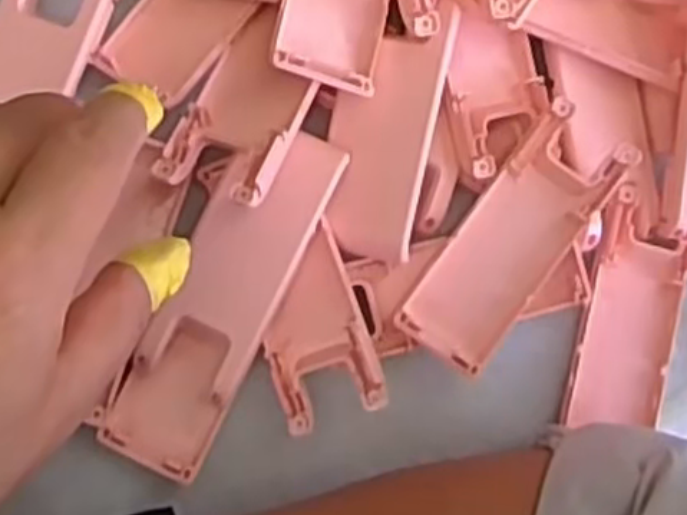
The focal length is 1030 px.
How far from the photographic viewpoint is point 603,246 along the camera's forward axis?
40.6cm

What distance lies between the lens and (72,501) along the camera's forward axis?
365mm

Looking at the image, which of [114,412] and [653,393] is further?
[653,393]

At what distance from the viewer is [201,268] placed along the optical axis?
14.08 inches

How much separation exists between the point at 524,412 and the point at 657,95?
13.5 cm

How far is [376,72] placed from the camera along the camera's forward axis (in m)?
0.377

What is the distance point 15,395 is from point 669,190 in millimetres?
282

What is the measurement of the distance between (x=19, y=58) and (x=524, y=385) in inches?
8.90

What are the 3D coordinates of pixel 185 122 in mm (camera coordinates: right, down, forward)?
(-55, -47, 357)

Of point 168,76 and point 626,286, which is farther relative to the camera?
point 626,286

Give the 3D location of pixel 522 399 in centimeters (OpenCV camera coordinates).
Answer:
(6.9, 5.5, 40.5)

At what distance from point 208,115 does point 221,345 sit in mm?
82

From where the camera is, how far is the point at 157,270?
0.858 ft

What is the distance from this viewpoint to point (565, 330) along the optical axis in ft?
1.350

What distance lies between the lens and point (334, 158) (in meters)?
0.369

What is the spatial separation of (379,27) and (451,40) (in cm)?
2.7

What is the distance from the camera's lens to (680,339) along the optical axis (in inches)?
16.64

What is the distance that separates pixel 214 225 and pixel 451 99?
0.102 m

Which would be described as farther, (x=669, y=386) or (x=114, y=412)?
(x=669, y=386)

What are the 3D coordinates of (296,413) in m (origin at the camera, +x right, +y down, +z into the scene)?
(-0.017, 0.057, 0.375)

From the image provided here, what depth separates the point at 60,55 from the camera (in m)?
0.357
